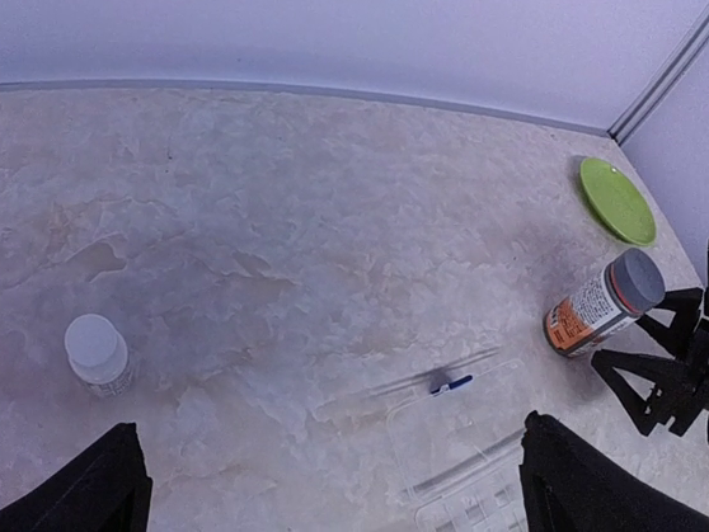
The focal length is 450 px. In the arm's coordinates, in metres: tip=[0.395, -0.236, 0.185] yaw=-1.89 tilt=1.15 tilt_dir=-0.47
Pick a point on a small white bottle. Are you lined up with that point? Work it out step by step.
Small white bottle: pixel (93, 342)
Where the gripper would land if it went straight down: (239, 496)
Offset right in the image ≈ -0.087 m
Offset up in the image ≈ 0.062 m
Image right, in the arm's axes = (cos(yaw), sin(yaw)) = (cos(-1.89), sin(-1.89)) = (-0.314, -0.949)
Image up, in the arm's axes = (-sin(yaw), cos(yaw)) = (0.949, -0.314)
Move = offset right * image right + offset up * image up = -0.087 * (-0.314, -0.949) + 0.062 * (0.949, -0.314) = (0.086, 0.063) m
New position = tip + move = (0.395, -0.236) + (0.086, 0.063) = (0.481, -0.173) m
Length of the move = sqrt(0.086^2 + 0.063^2) = 0.107 m
Lined up (within 0.02 m)? 0.107 >= 0.02, so no
